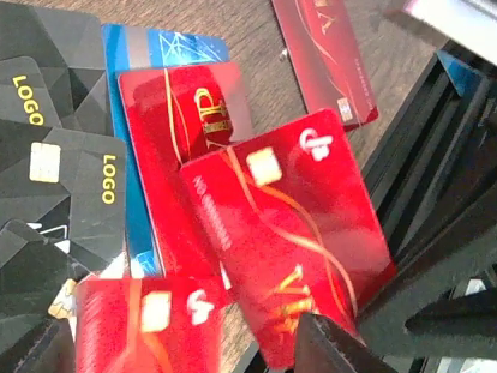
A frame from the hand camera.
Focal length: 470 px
### The black VIP card seen at (3, 170) never gets reached by a sideways scan starting at the image centre if the scan goes which way, left or right? Return JSON.
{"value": "right"}

### If the gripper drifted off the red VIP credit card seen at (282, 205) and ended up over the blue VIP card seen at (133, 47), which way did it drift, left or right? Return JSON.
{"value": "left"}

### In a mirrored, selfie-style preview of this shot, which way from the red VIP credit card seen at (282, 205) is the black VIP card seen at (3, 170): left or right? Return JSON.
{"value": "right"}

